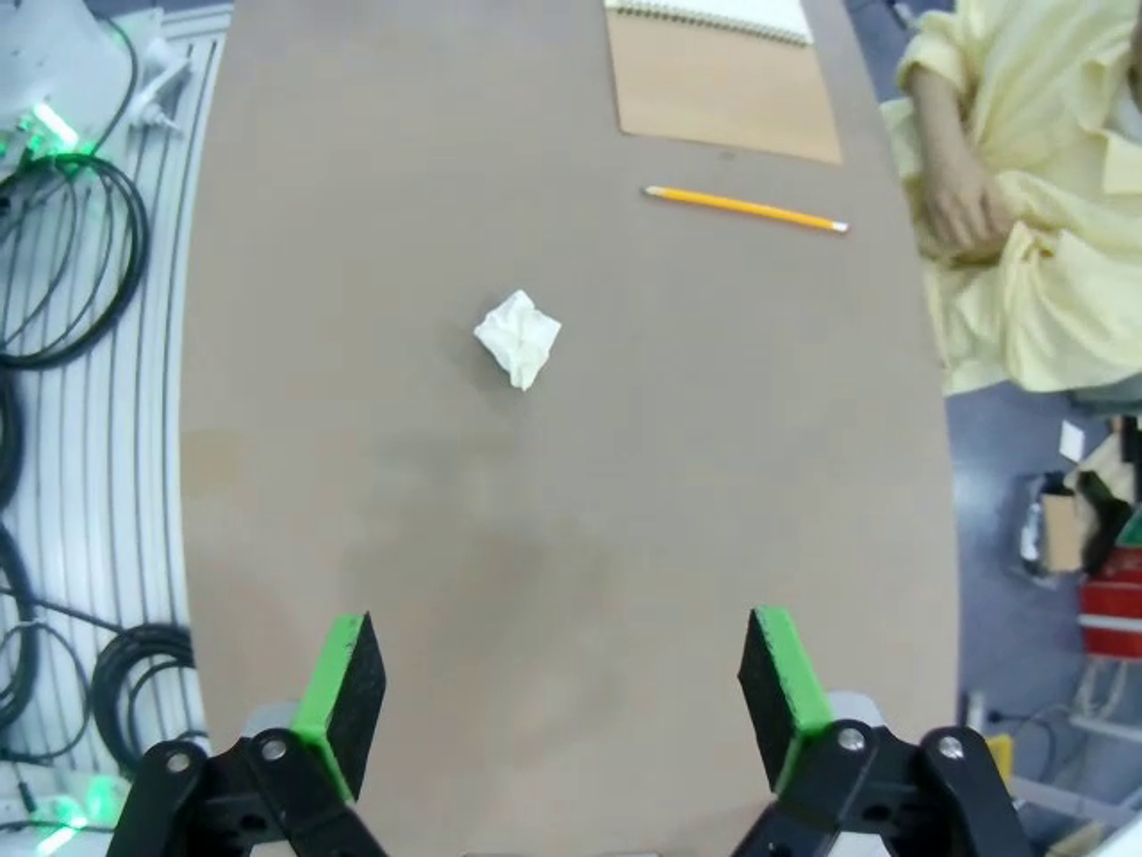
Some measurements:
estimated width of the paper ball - 4.8 cm
